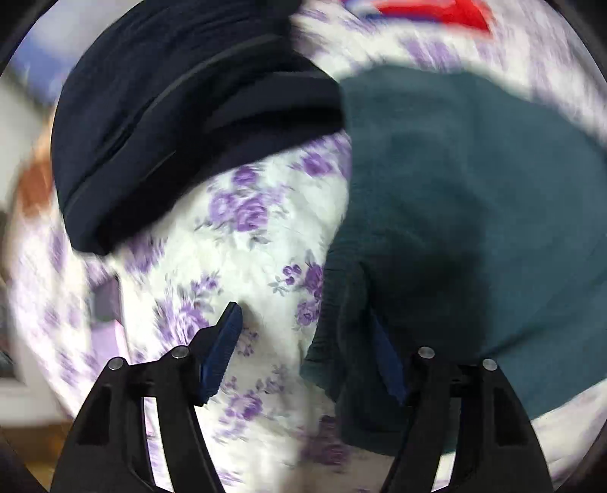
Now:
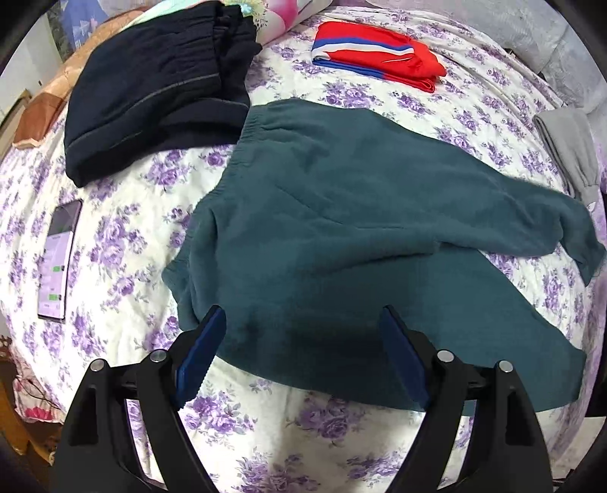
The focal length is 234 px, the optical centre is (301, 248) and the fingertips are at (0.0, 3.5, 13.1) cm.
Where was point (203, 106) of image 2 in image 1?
[269, 85]
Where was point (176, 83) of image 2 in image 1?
[209, 59]
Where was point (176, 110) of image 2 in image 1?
[226, 101]
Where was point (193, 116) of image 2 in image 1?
[259, 105]
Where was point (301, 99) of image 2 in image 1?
[387, 65]
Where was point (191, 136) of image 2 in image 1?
[264, 138]
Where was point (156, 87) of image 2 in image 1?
[176, 72]
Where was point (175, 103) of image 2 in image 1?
[220, 90]
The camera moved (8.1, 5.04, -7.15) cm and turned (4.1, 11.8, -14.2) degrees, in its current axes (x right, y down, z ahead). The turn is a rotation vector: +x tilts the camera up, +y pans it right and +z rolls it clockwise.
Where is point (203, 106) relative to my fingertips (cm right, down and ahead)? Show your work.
In image 1: (269, 85)
Lens distortion: too large to triangulate
Depth by eye ≈ 19.0 cm
Right of the camera ≈ -9.9 cm
Down from the camera ≈ -14.4 cm
From the fingertips = (right, down, depth) − fingertips = (-9.9, -14.4, 19.0) − (0.0, 3.5, 13.1) = (-9.9, -17.9, 5.9) cm
Would closing now pinch that exact spot? no
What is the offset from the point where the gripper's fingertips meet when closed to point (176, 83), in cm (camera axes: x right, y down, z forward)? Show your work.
In image 1: (209, 59)
Lens distortion: too large to triangulate
Depth by eye ≈ 16.3 cm
Right of the camera ≈ -12.4 cm
Down from the camera ≈ -16.3 cm
From the fingertips = (right, down, depth) − fingertips = (-12.4, -16.3, 16.3) − (0.0, 3.5, 13.1) = (-12.4, -19.8, 3.2) cm
Would closing now pinch that exact spot? no
